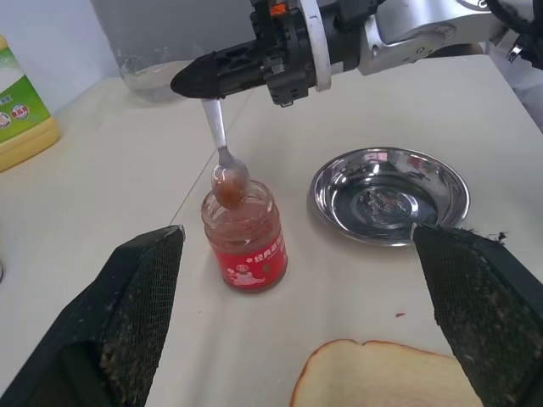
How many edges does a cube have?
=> A cube has 12 edges.
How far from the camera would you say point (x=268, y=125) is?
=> 18.9 inches
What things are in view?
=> Robot arm, spoon, glass jar, metal bowl, bread slice, green and yellow package, table
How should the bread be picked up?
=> Gently, by the crust, without squeezing
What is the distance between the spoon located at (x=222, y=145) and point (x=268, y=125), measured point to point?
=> 10.2 inches
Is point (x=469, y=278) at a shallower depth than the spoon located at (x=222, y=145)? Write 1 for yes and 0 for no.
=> 1
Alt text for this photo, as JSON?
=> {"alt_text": "A robot arm holds a spoon over an open glass jar with a red label, beside a shiny metal bowl and a slice of bread on a white table."}
